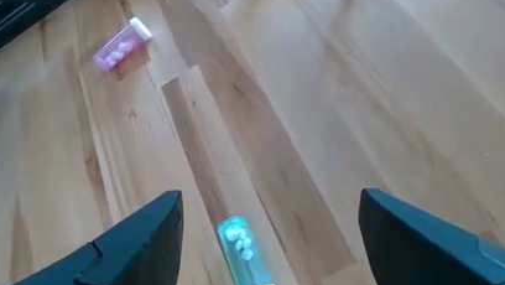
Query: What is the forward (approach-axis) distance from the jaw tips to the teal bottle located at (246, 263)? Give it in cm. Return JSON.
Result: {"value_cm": 14}
